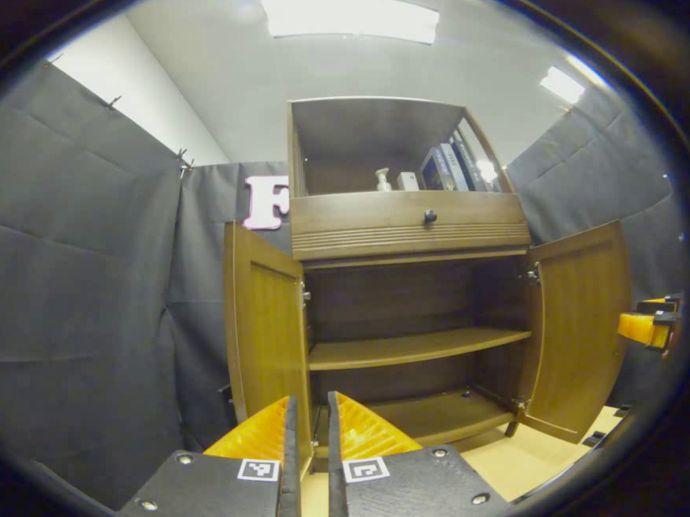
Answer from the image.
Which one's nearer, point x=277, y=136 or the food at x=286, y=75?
The camera can't see the food from here.

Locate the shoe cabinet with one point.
x=411, y=228

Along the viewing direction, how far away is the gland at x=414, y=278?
No gland in view, so I can't say.

